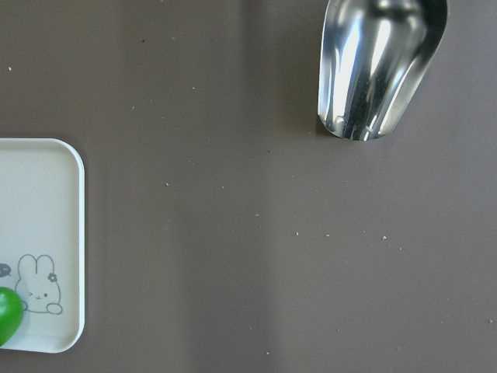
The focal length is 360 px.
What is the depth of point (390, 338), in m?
0.340
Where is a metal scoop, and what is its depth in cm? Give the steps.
Pixel: (381, 62)
Endpoints: (319, 63), (426, 72)
Size in the image = sqrt((426 - 319)^2 + (72 - 63)^2) = 107 px
True size: about 8.9 cm
Distance from the camera = focal length * true size / size in the image = 360 * 8.9 / 107 = 29.9 cm
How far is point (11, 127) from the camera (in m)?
0.380
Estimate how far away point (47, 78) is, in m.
0.373
